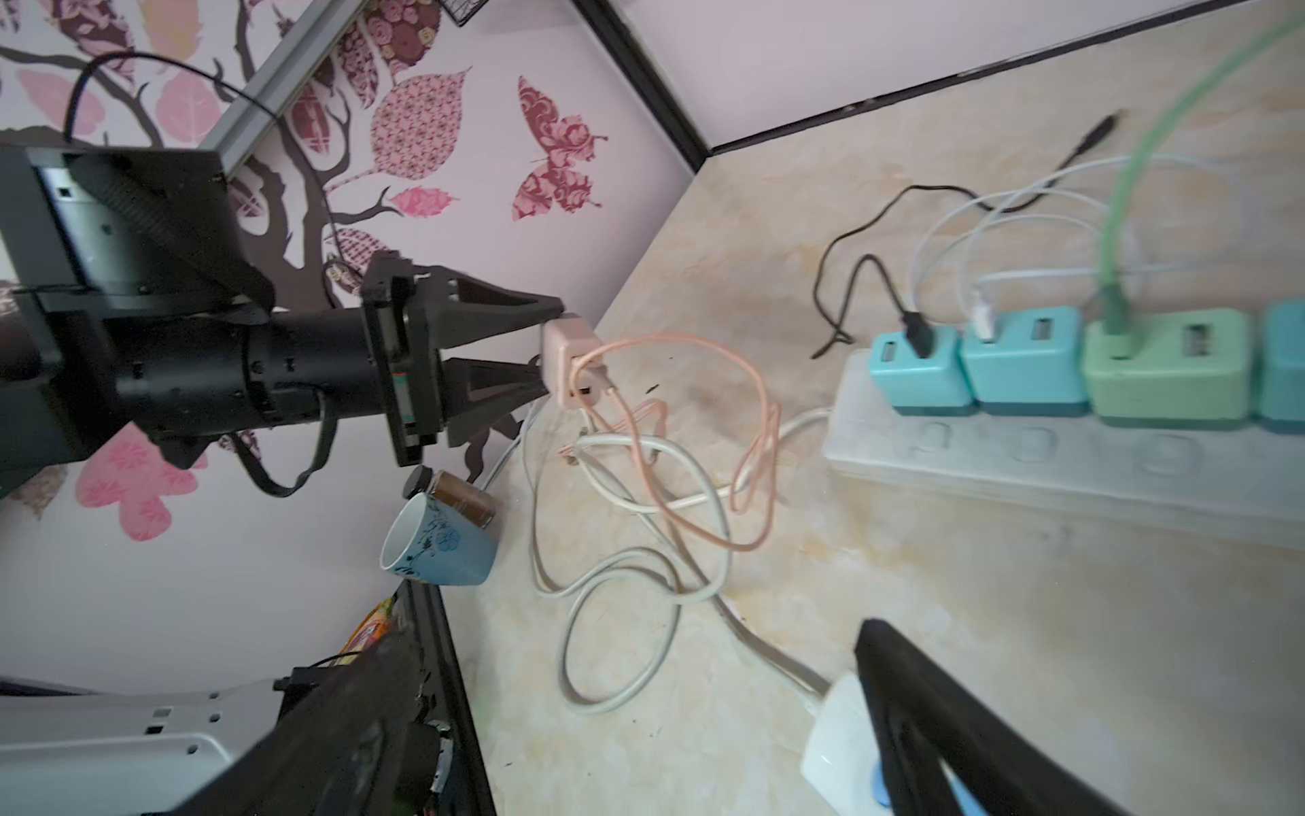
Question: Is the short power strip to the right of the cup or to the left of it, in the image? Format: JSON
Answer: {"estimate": "right"}

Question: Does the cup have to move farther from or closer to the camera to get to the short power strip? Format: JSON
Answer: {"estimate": "closer"}

